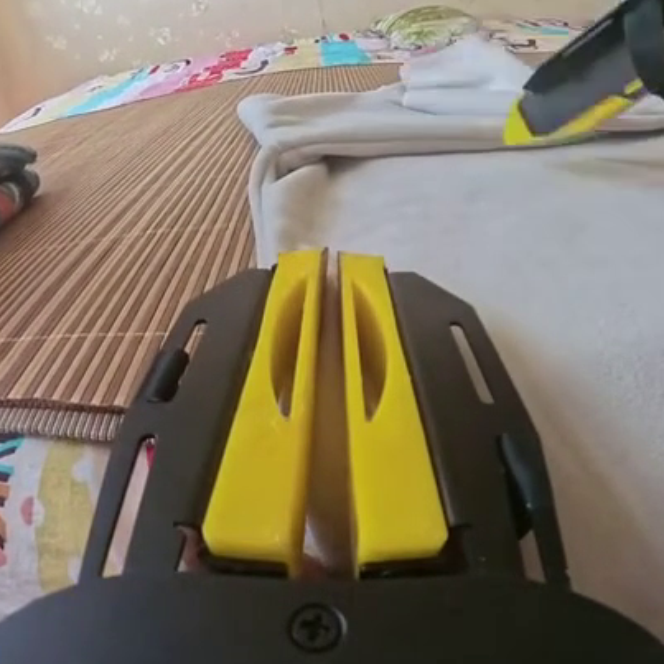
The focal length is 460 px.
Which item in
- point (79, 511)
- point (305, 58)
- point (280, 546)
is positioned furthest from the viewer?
point (305, 58)

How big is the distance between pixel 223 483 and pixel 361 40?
1450mm

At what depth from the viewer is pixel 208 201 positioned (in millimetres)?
301

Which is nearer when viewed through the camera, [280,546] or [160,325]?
[280,546]

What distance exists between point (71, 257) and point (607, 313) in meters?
0.283

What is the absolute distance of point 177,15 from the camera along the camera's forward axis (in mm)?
1360

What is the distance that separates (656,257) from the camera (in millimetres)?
178

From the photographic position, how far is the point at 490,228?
0.721 ft

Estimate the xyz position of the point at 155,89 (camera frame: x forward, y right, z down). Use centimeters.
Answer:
(95.9, -42.6, -56.4)

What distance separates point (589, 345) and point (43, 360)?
8.35 inches

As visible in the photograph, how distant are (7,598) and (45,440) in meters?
0.057

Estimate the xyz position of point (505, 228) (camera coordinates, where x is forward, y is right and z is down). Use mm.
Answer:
(217, 86, -50)

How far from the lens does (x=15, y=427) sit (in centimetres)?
14.5

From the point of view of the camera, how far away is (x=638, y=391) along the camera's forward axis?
0.414ft

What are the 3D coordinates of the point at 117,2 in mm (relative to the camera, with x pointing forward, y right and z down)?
(1321, -806, -1185)

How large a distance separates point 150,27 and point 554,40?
137.5 centimetres

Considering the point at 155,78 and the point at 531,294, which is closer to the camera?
the point at 531,294

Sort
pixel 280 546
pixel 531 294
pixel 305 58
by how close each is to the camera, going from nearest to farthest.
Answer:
pixel 280 546 < pixel 531 294 < pixel 305 58

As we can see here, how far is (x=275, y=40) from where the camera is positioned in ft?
4.647

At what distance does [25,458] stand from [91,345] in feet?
0.189

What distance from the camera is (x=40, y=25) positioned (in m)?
1.356

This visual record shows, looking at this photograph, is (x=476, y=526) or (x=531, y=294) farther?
(x=531, y=294)

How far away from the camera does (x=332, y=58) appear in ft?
3.201
